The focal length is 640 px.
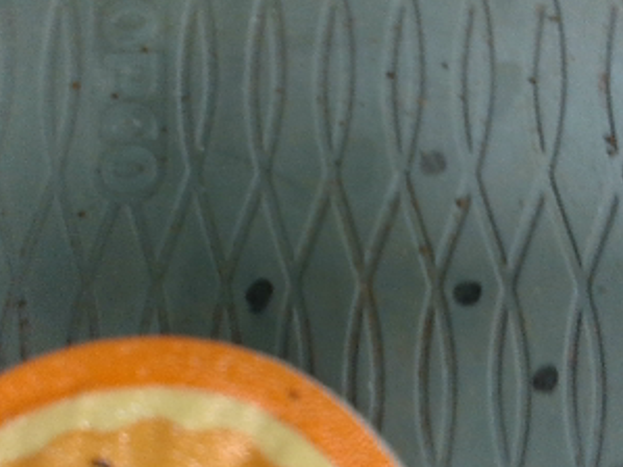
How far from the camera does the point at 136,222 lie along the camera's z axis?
3.62 inches

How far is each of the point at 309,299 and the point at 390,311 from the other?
0.038 ft

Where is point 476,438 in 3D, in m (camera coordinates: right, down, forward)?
(0.022, 0.028, 0.087)

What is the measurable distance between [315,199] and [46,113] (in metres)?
0.041

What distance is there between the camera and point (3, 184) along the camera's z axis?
0.306 ft

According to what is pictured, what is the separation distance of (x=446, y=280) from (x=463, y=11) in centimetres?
3.8

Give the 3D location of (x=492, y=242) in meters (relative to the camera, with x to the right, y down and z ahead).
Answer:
(0.025, 0.001, 0.089)

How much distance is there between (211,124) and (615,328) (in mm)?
63

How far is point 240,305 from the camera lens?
9.1 centimetres

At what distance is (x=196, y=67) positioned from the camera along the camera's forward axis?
0.093m

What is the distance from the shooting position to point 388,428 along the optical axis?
0.289 ft

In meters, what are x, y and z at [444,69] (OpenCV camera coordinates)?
(0.019, -0.023, 0.090)

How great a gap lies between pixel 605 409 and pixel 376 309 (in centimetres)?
3.3

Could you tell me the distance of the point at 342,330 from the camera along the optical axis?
8.9 centimetres

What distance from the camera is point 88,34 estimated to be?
9.4 cm

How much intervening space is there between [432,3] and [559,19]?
18mm

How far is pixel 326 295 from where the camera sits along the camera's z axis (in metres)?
0.090

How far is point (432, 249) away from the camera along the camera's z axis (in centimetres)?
8.9
